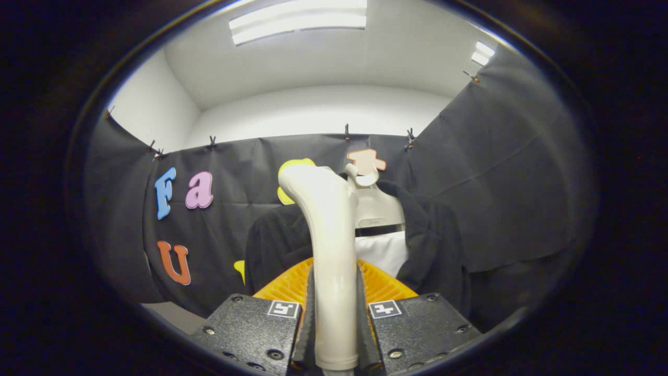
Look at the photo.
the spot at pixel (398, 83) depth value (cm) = 138
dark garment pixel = (433, 245)
